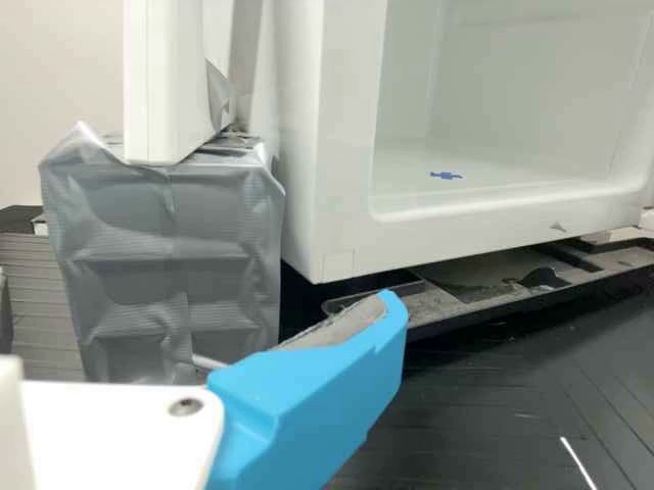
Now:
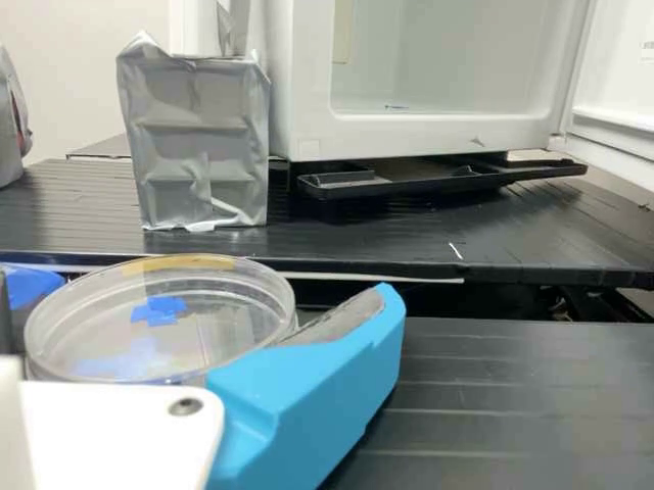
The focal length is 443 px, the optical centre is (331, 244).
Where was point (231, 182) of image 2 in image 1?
[224, 331]
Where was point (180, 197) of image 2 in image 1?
[145, 354]
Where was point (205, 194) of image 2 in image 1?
[184, 351]
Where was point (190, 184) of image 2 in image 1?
[160, 339]
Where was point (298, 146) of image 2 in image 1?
[324, 264]
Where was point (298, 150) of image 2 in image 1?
[323, 269]
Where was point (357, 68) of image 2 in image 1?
[384, 109]
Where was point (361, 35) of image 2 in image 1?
[390, 71]
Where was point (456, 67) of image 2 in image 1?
[510, 114]
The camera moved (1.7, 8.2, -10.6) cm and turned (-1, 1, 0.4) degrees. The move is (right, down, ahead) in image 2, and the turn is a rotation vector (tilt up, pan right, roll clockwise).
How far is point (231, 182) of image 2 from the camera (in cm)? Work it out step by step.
Same point in image 1: (224, 331)
Lens distortion: small
With the camera's turn undone = (224, 331) rotated by (1, -1, -0.4) degrees = (217, 324)
Disparity in y = 324 - 182 = 142 px
Pixels from centre = 324 - 244 = 80 px
Depth = (focal length × move down - pixels from centre × move ahead) / disparity = (443 × 8.2 - 80 × (-10.6)) / 142 = (3632.6 - (-848)) / 142 = 4480.6 / 142 = 31.6 cm
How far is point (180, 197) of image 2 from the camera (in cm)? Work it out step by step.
Same point in image 1: (145, 354)
Lens distortion: small
With the camera's turn undone = (145, 354) rotated by (1, -1, -0.4) degrees = (137, 348)
Disparity in y = 348 - 197 = 151 px
Pixels from centre = 348 - 244 = 104 px
Depth = (focal length × move down - pixels from centre × move ahead) / disparity = (443 × 8.2 - 104 × (-10.6)) / 151 = (3632.6 - (-1102.4)) / 151 = 4735 / 151 = 31.4 cm
